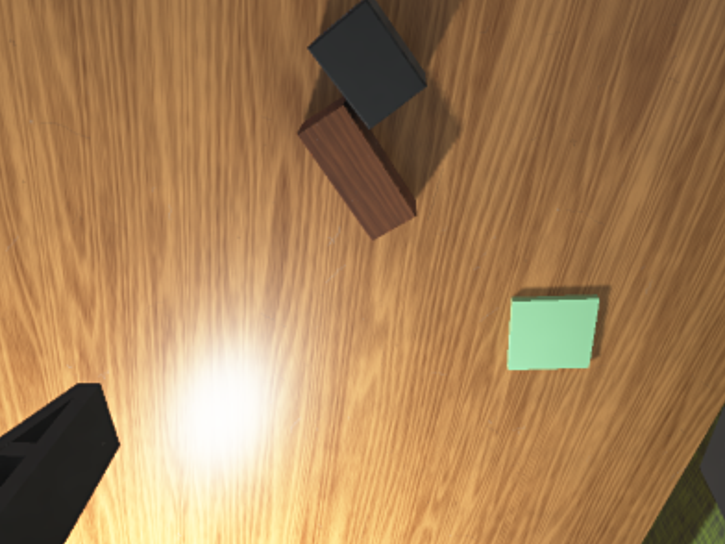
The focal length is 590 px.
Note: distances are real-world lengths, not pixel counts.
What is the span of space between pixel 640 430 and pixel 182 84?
0.502 metres

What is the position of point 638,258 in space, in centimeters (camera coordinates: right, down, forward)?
(22.5, -1.1, 46.0)

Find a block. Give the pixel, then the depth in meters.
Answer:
[368, 61], 0.356 meters

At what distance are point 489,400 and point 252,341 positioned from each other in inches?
8.83

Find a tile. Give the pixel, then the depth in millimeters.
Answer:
(552,332), 490 millimeters

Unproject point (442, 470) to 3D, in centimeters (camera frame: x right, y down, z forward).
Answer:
(8.3, 20.3, 58.6)

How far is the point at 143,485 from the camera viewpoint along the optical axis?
2.028 ft

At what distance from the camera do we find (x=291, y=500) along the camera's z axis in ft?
2.028

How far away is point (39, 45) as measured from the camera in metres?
0.415

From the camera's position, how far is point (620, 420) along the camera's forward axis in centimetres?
54.2

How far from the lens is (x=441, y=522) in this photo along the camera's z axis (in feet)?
2.046

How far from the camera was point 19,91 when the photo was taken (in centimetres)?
43.1

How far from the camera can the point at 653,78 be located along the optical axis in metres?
0.396

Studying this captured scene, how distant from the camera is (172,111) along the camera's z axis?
43.0 centimetres
